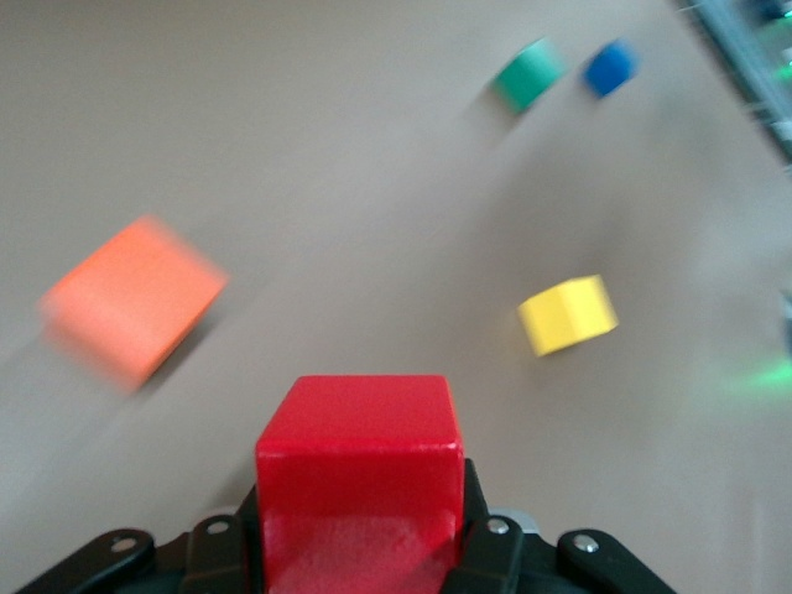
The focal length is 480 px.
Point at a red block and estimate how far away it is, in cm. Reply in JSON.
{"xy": [361, 458], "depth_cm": 10.8}
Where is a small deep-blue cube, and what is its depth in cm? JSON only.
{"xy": [614, 64], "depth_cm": 68.2}
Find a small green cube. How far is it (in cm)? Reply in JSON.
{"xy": [537, 67], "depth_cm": 51.4}
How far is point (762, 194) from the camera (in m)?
1.064
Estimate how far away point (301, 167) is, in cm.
35.0
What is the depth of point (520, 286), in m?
0.443
